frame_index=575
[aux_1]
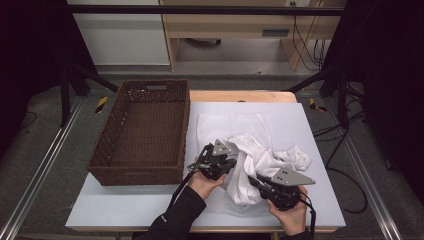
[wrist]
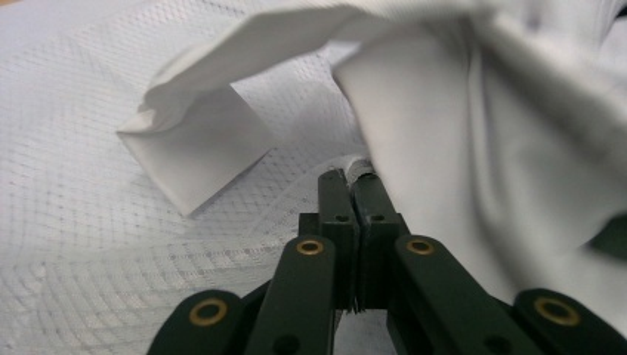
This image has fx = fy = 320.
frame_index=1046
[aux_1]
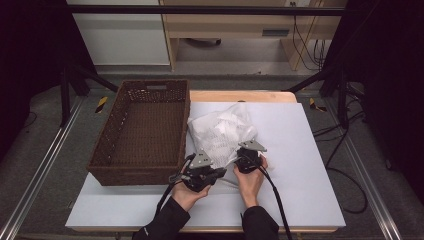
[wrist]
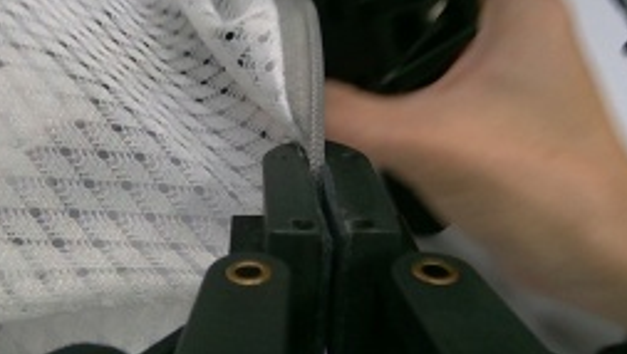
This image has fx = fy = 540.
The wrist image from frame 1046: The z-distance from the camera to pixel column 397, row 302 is 70 mm.
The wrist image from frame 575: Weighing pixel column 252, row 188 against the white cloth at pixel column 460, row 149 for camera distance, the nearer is the white cloth at pixel column 460, row 149.
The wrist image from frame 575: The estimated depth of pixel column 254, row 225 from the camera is 174 mm.
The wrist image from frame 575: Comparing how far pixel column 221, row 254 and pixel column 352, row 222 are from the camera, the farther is pixel column 221, row 254.
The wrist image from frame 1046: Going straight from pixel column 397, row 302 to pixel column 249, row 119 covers 74 mm.
